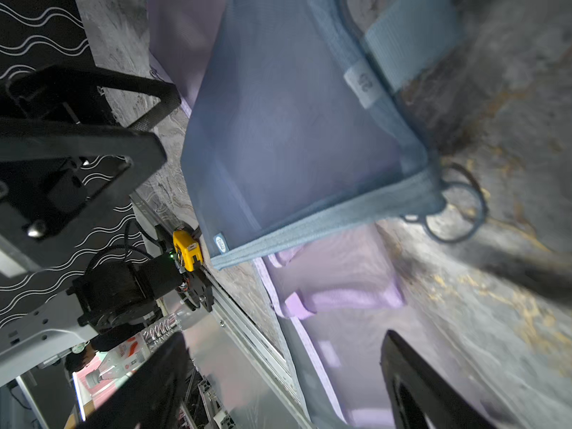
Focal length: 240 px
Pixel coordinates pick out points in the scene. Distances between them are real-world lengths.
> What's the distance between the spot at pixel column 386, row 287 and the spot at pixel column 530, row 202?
The real-world distance between the spot at pixel column 386, row 287 and the spot at pixel column 530, row 202 is approximately 7.3 cm.
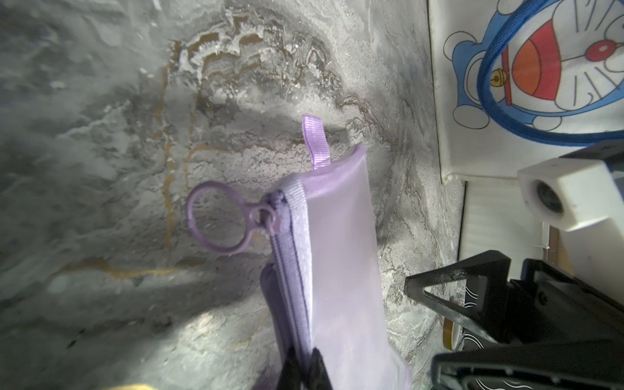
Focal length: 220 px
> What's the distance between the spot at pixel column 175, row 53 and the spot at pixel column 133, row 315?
The real-world distance between the spot at pixel column 175, row 53 and the spot at pixel column 133, row 315 is approximately 9.7 cm.
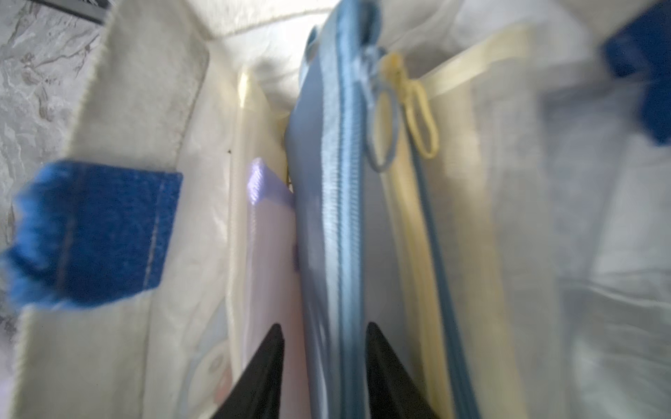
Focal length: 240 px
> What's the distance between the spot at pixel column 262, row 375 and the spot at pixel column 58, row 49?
The real-world distance between the spot at pixel column 262, row 375 and the spot at pixel column 58, row 49 is approximately 55.1 cm.
